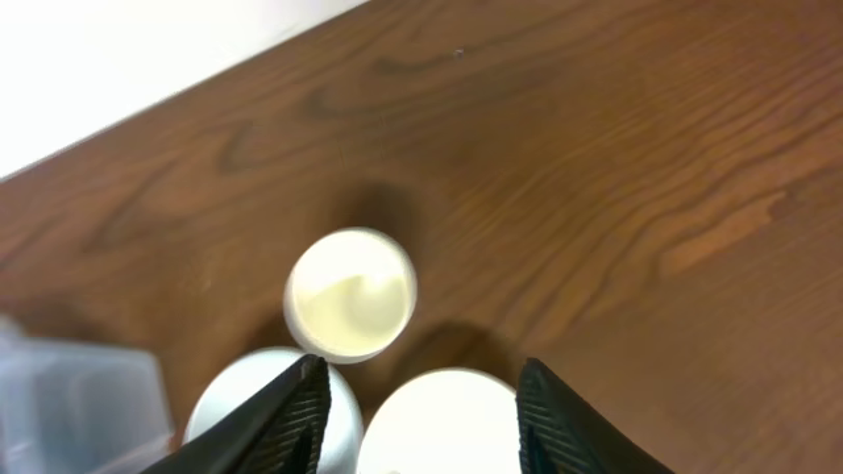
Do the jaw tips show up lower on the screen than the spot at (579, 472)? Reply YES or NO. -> NO
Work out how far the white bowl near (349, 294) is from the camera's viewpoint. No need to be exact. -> 33cm
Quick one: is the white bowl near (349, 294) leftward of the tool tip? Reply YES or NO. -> YES
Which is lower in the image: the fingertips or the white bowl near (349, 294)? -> the fingertips
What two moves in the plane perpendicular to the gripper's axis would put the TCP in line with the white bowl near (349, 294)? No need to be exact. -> left by 5cm, down by 11cm
